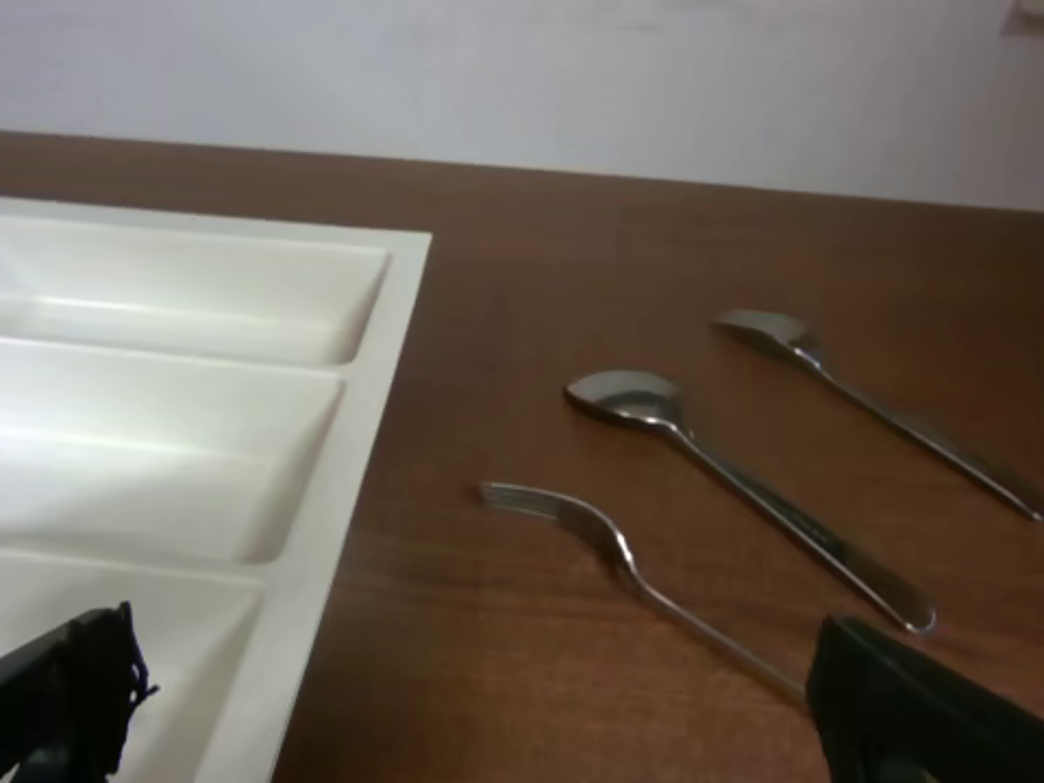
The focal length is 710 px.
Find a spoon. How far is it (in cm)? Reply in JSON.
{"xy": [631, 399], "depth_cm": 35.1}
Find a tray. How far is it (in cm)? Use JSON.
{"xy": [85, 388], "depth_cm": 31.0}
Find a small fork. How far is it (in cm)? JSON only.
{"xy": [583, 520], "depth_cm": 30.3}
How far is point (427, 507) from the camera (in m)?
0.307
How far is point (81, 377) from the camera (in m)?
0.307
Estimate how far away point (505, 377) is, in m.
0.378
